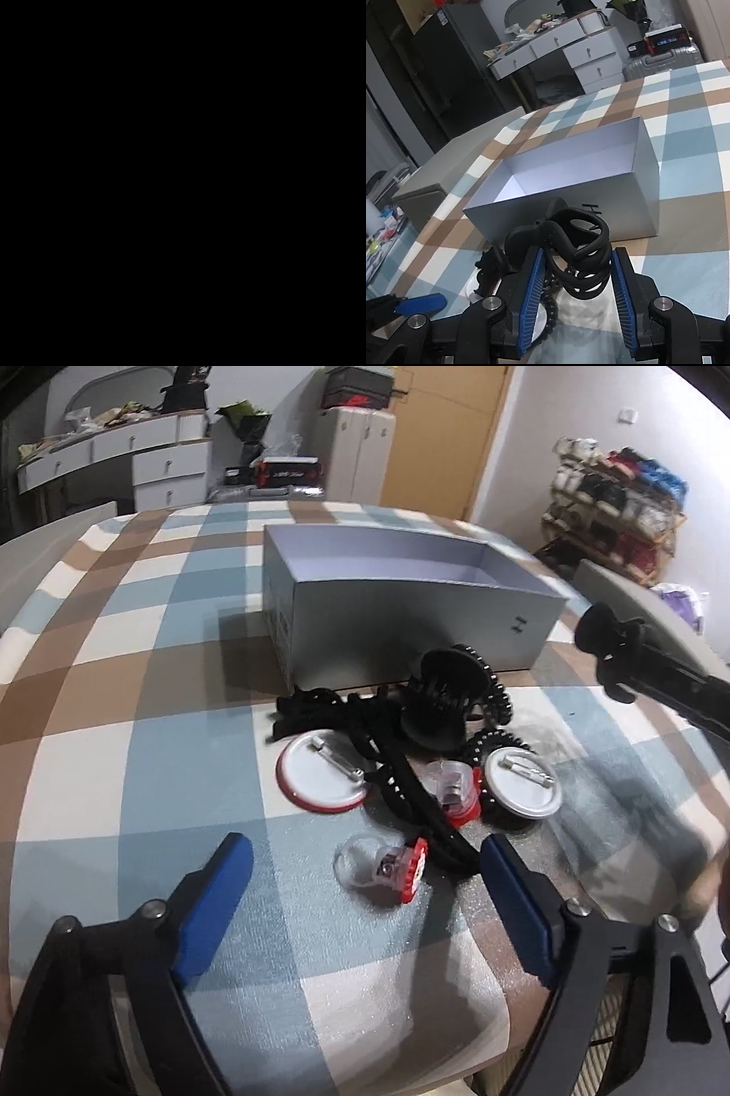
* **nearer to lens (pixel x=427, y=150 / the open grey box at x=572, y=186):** The open grey box at x=572, y=186.
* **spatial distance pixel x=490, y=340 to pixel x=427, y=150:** 11 feet.
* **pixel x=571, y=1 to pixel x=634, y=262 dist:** 6 feet.
